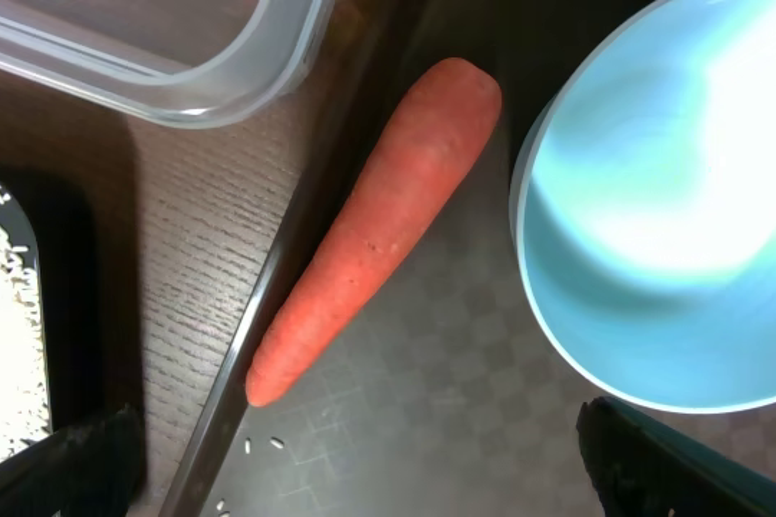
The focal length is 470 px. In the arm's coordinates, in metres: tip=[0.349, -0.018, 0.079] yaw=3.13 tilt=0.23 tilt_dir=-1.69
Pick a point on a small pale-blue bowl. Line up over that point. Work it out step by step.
Small pale-blue bowl: pixel (676, 216)
Where the gripper would land: (353, 315)
Gap right in the image ≈ 0.118 m
Gap up in the image ≈ 0.032 m
Image right, in the arm's axes = (cos(yaw), sin(yaw)) = (cos(3.13), sin(3.13)) = (-1.000, 0.012)
Image up, in the arm's axes = (-sin(yaw), cos(yaw)) = (-0.012, -1.000)
Move = gap right × image right + gap up × image up = 0.118 × (-1.000, 0.012) + 0.032 × (-0.012, -1.000) = (-0.118, -0.031) m
New position = tip + move = (0.349, -0.018) + (-0.118, -0.031) = (0.231, -0.049) m
Distance to move = √((-0.118)² + (-0.031)²) = 0.122 m
Lined up before the move (within 0.02 m)? 0.122 ≥ 0.02, so no
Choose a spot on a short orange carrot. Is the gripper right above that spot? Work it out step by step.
Short orange carrot: pixel (372, 236)
Where the gripper would land: (353, 315)
Gap right in the image ≈ 0.006 m
Gap up in the image ≈ 0.029 m
Image right, in the arm's axes = (cos(yaw), sin(yaw)) = (cos(3.13), sin(3.13)) = (-1.000, 0.012)
Image up, in the arm's axes = (-sin(yaw), cos(yaw)) = (-0.012, -1.000)
Move = gap right × image right + gap up × image up = 0.006 × (-1.000, 0.012) + 0.029 × (-0.012, -1.000) = (-0.006, -0.029) m
New position = tip + move = (0.349, -0.018) + (-0.006, -0.029) = (0.343, -0.047) m
Distance to move = √((-0.006)² + (-0.029)²) = 0.030 m
Lined up (within 0.02 m)? 0.030 ≥ 0.02, so no
